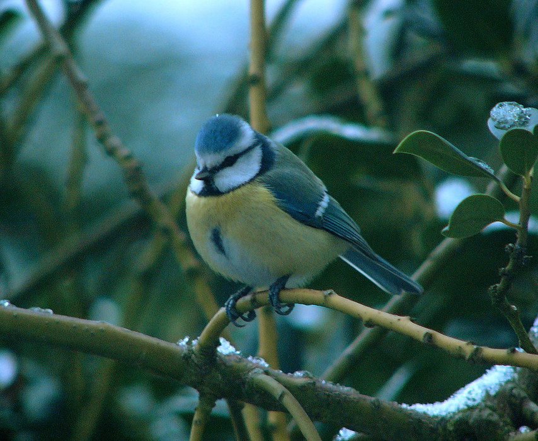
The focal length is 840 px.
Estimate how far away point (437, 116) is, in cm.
43.8
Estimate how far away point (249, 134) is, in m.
0.336
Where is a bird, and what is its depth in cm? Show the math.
Position in the image: (270, 217)
Edge pixels: (194, 153), (419, 293)
Apparent size = sqrt((419 - 194)**2 + (293 - 153)**2) = 265 px
Real size ~ 10.3 cm
Depth = focal length * real size / apparent size = 840 * 10.3 / 265 = 32.6 cm
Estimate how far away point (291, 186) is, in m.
0.337
